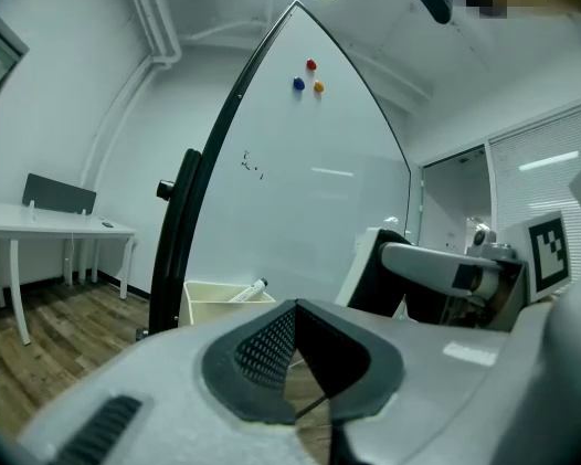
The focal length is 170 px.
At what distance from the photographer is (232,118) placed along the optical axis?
0.680 feet

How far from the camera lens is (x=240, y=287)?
0.827ft

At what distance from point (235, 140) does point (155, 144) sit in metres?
1.99

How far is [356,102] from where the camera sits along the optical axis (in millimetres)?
431

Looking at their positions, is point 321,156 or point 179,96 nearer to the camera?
point 321,156

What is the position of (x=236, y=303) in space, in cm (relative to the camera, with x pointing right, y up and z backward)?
(-6.8, -9.1, -20.1)

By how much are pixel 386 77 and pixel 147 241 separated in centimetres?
361.3

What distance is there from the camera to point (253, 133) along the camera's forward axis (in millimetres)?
234

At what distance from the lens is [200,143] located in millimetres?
1521

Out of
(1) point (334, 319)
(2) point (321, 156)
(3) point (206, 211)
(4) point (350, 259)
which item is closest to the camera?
(1) point (334, 319)

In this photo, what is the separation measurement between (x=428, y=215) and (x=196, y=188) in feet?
8.39

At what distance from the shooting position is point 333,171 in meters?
0.38

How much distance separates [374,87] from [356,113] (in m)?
2.33

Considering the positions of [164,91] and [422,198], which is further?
[422,198]

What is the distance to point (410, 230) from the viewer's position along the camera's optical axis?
5.832 feet

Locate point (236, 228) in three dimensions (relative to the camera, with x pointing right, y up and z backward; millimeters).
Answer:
(-80, 6, -242)

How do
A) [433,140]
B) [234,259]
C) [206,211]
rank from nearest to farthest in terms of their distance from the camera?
[206,211], [234,259], [433,140]

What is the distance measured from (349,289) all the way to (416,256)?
0.06m

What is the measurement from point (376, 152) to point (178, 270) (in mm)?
689

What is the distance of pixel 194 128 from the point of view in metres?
1.48

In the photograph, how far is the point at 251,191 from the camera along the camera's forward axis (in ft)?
0.82

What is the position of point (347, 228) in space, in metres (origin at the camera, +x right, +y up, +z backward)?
(0.159, 0.011, -0.452)

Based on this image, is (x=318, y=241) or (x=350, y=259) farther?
(x=350, y=259)
